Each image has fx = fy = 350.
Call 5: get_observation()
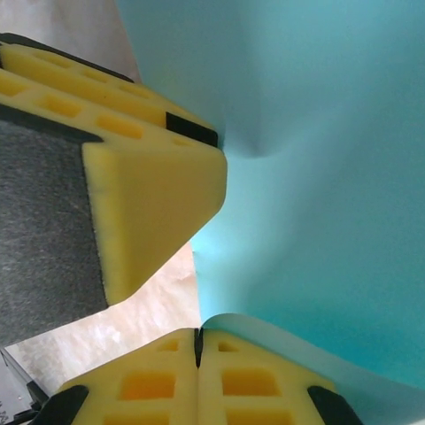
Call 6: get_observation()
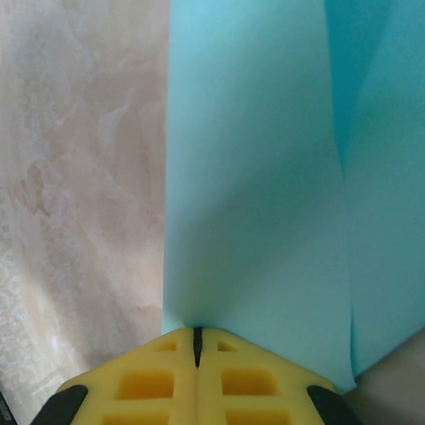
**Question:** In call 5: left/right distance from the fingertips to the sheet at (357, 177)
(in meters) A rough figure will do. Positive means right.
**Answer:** 0.04

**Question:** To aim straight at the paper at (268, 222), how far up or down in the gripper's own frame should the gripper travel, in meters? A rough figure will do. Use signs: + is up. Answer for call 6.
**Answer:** 0.04

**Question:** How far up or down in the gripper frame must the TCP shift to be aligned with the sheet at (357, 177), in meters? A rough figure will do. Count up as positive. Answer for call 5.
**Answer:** 0.05

